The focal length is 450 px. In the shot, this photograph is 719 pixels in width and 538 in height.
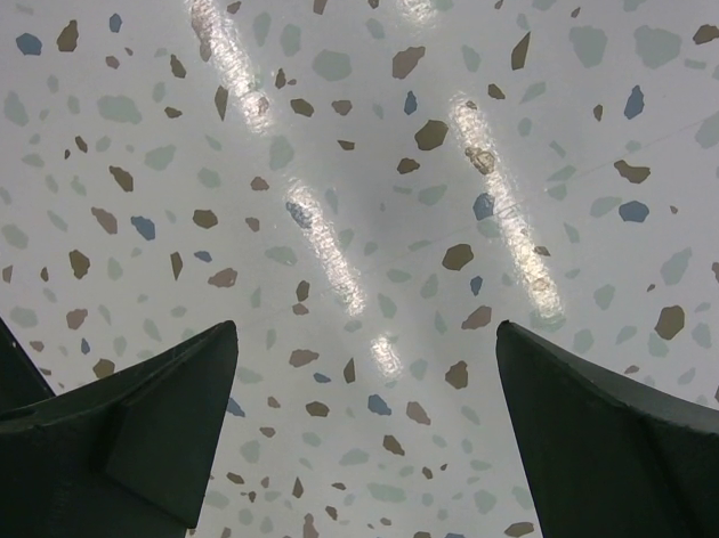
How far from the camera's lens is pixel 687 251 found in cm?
24.4

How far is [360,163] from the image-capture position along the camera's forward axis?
25.8cm

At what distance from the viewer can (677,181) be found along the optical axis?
23.6cm

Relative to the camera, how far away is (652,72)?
224 mm

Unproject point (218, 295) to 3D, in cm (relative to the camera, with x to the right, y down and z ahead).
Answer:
(-9.1, 1.7, 29.3)

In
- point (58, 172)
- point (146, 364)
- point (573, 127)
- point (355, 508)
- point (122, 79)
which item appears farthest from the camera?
point (355, 508)

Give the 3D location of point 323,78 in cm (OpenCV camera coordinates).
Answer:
(-2.0, -10.5, 24.8)

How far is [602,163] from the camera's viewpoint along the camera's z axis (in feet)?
0.784

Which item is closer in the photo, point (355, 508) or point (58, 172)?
point (58, 172)

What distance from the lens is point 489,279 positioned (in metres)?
0.265

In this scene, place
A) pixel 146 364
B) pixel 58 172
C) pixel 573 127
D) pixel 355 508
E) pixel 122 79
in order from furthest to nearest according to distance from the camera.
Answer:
pixel 355 508 > pixel 58 172 > pixel 122 79 > pixel 573 127 > pixel 146 364

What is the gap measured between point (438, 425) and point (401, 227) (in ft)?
0.444

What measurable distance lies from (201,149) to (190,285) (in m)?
0.087

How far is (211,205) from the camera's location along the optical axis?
277mm

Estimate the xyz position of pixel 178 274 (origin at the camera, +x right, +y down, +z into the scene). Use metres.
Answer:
(-0.117, 0.003, 0.293)

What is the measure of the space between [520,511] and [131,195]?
333mm

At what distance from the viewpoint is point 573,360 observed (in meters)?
0.104

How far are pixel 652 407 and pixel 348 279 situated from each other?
0.690 feet

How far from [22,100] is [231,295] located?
17.2 centimetres

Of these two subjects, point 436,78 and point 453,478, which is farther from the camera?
point 453,478

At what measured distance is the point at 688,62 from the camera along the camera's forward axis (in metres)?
0.221

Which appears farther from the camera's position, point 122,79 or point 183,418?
point 122,79

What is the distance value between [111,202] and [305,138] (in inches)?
5.24
